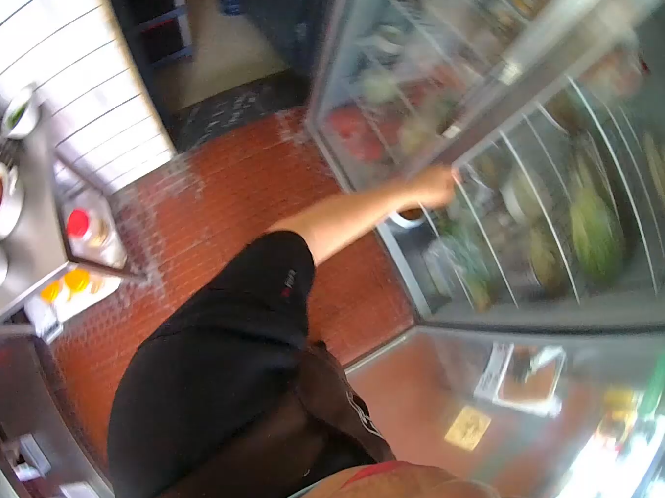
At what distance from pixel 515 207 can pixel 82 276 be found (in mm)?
1521

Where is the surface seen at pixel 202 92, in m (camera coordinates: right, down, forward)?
(-0.735, -0.898, 1.447)

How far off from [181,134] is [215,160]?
275 millimetres

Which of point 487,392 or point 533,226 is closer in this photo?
point 533,226

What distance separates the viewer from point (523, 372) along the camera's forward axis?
1.063m

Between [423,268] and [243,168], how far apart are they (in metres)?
1.016

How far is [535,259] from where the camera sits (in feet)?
2.817

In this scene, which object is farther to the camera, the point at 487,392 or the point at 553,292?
the point at 487,392

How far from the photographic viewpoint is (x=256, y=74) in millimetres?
1495

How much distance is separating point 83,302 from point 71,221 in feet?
1.065

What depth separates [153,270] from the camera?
1.269 m

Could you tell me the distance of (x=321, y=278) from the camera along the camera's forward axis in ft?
4.584

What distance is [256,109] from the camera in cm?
146.1

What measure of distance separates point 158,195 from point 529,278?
1662 mm

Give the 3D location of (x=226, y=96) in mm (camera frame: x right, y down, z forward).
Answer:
(-583, -852, 1453)

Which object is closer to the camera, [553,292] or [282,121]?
[553,292]

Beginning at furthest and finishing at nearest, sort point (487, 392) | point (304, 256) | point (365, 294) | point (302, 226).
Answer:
1. point (365, 294)
2. point (487, 392)
3. point (302, 226)
4. point (304, 256)

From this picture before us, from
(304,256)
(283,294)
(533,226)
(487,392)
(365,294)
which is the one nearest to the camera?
(283,294)

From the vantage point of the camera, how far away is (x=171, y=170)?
1.347 metres

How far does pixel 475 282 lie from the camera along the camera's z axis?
1043 mm

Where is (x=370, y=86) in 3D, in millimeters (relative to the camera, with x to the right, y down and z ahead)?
(161, -642, 1063)

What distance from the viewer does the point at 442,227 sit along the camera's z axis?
106.1 cm

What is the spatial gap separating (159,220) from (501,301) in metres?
1.556
